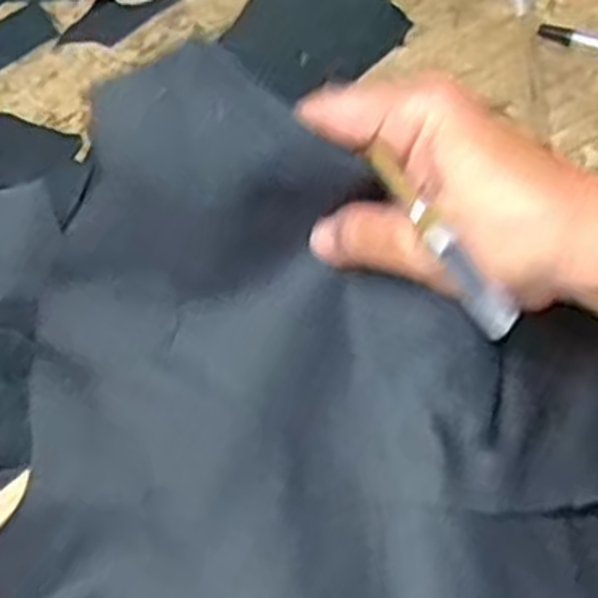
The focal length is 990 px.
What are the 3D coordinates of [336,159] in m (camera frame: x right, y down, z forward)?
(0.013, -0.048, 0.338)

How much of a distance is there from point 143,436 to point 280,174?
11.9 cm

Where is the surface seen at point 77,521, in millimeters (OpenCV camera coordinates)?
(-86, 86, 383)

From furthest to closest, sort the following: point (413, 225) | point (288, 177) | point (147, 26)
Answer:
point (147, 26) > point (288, 177) > point (413, 225)

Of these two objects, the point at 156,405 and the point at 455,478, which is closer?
the point at 455,478

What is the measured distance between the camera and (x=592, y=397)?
369mm

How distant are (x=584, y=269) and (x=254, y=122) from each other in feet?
0.38

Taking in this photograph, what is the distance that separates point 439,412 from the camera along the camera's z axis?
1.110 ft

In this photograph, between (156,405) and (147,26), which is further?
(147,26)

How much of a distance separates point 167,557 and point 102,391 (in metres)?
0.07

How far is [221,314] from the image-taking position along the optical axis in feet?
1.23

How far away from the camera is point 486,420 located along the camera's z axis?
0.34 meters

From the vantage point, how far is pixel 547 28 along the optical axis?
48.1 cm

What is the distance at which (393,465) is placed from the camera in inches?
13.13

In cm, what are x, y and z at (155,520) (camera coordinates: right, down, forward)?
(-5.5, 8.3, 37.6)

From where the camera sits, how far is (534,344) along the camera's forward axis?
0.37 m

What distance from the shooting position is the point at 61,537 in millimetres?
381

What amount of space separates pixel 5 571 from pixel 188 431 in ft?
0.29

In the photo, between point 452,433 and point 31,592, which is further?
point 31,592

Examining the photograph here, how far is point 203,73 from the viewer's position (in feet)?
1.08

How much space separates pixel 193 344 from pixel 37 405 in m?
0.07

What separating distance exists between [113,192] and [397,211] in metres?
0.11

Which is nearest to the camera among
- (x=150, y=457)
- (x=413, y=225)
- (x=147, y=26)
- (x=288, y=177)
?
(x=413, y=225)
